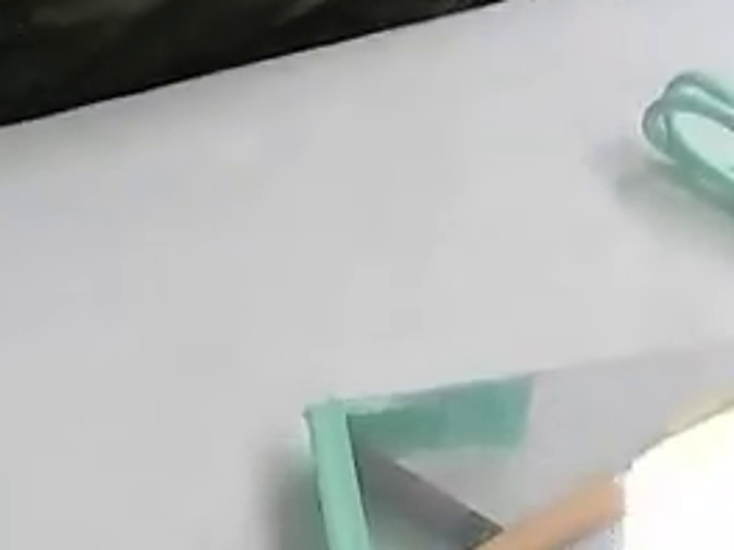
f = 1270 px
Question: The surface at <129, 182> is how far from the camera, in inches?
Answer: 15.3

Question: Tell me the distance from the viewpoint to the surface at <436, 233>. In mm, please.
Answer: 372

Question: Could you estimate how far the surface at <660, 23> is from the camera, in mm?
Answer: 441

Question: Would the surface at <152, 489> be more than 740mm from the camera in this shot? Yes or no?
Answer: No.

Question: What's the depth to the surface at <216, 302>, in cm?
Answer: 35.3

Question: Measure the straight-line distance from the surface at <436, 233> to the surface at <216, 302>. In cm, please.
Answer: 6.6

